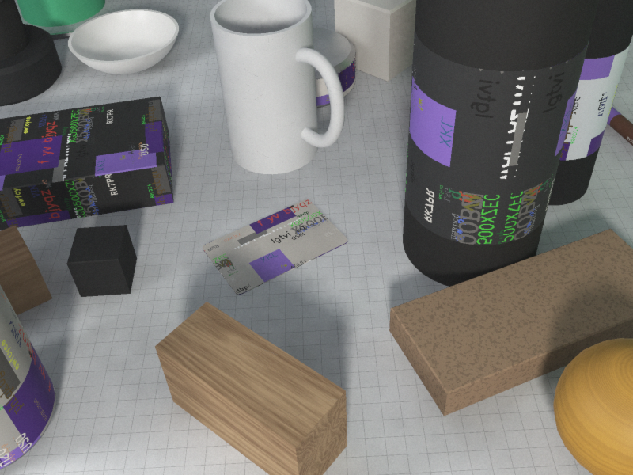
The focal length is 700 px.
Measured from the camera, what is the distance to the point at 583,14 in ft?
1.049

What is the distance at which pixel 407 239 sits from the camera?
0.450 meters

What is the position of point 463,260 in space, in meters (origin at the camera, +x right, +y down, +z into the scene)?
(0.088, 0.014, 0.419)

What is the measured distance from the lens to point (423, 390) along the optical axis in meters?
0.385

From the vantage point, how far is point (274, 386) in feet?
1.087

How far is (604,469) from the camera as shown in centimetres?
31.5

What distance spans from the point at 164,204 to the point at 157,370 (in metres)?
0.147

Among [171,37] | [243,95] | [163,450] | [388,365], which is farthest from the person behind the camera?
[171,37]

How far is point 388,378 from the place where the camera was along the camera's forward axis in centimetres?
39.2

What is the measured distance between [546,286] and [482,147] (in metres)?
0.100

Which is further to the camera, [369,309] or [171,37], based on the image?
[171,37]

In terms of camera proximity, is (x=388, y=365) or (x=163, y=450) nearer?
(x=163, y=450)

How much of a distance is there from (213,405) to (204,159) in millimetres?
249

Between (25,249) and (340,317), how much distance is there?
19.7 cm

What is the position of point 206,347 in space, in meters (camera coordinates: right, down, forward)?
(-0.055, 0.055, 0.350)

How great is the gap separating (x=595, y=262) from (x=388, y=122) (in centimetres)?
21.7

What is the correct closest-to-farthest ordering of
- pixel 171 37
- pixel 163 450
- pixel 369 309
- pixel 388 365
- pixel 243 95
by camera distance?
pixel 163 450, pixel 388 365, pixel 369 309, pixel 243 95, pixel 171 37

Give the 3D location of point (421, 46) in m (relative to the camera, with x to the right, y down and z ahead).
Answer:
(0.053, -0.097, 0.354)

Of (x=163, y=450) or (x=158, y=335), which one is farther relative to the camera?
(x=158, y=335)

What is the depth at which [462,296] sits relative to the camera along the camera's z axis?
403 millimetres

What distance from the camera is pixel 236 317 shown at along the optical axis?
429mm

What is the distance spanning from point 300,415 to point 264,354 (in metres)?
0.039

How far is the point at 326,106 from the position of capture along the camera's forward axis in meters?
0.592
